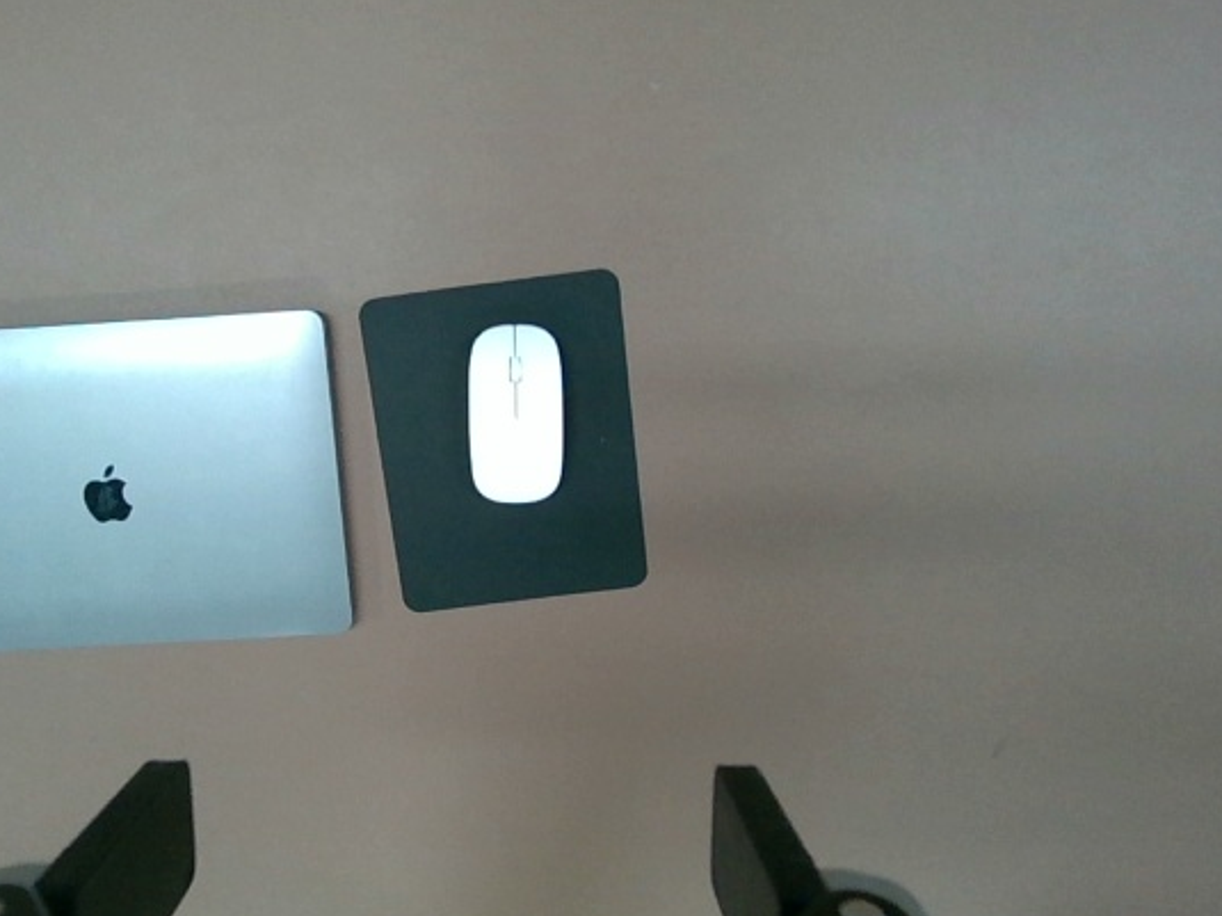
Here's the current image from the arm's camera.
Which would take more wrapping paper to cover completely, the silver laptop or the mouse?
the silver laptop

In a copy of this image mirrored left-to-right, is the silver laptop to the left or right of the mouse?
right

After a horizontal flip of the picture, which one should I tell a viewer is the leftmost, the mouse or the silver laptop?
the mouse

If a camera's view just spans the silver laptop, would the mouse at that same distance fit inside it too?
yes

